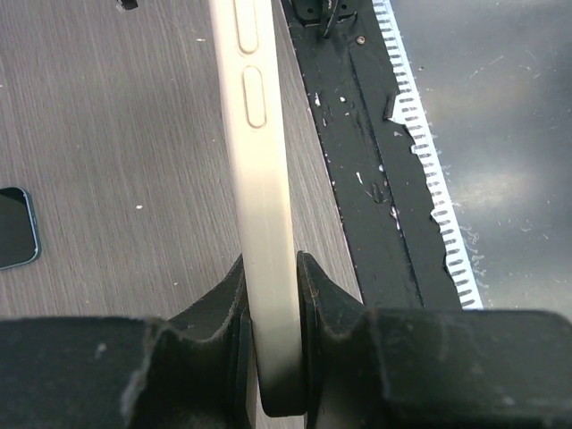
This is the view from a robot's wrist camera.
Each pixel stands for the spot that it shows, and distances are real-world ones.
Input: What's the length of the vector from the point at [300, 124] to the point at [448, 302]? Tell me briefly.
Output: About 24.2 cm.
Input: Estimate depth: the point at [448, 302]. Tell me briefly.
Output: Maybe 36.5 cm.
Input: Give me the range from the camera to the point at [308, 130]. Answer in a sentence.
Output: The depth is 36.9 cm.
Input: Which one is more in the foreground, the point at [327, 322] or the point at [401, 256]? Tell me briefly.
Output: Should be the point at [327, 322].
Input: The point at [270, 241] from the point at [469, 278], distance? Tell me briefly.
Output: About 36.1 cm apart.
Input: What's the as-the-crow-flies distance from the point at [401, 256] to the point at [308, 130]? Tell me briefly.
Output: Estimated: 16.4 cm.
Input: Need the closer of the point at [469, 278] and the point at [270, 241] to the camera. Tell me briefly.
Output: Should be the point at [270, 241].
